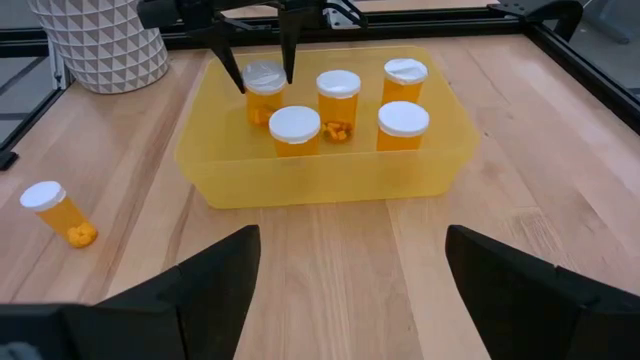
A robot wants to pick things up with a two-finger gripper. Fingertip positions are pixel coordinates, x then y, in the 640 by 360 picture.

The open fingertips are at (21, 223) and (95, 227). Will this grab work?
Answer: Yes

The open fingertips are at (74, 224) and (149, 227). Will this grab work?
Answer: No

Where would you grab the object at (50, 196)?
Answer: [[34, 237], [92, 199]]

